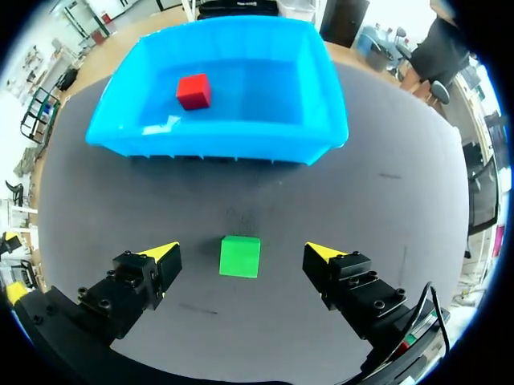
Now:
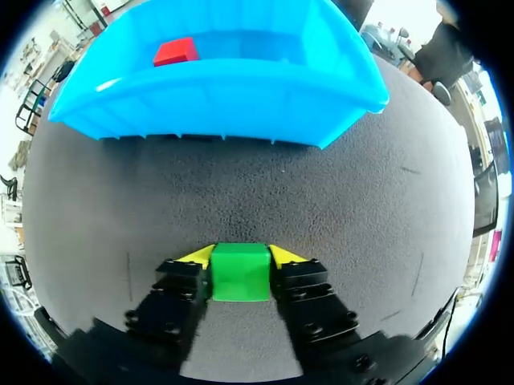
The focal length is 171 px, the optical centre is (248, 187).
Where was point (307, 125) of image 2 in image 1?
[296, 150]
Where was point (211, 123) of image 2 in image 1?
[226, 149]
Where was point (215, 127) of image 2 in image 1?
[229, 152]
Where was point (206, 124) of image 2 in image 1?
[222, 150]
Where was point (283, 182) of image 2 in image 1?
[279, 191]
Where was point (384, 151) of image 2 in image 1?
[365, 162]
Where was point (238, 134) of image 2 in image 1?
[246, 156]
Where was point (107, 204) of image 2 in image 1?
[137, 210]
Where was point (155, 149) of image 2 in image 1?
[180, 166]
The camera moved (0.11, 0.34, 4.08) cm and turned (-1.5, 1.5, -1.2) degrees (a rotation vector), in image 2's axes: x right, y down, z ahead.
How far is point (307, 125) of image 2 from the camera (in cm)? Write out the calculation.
In image 1: (296, 150)
Lens distortion: too large to triangulate
Estimated depth: about 8.7 cm
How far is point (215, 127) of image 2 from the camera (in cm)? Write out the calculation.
In image 1: (229, 152)
Lens distortion: small
Corrected for the turn = (229, 152) rotated by (1.5, -1.5, 1.2) degrees = (225, 147)
Parallax in y = 147 - 127 = 20 px
Pixels from centre = 147 - 187 = -40 px
Depth = (focal length * move down - pixels from centre * move ahead) / parallax = (171 * 0.34 - (-40) * 4.08) / 20 = (58.14 - (-163.2)) / 20 = 221.34 / 20 = 11.1 cm
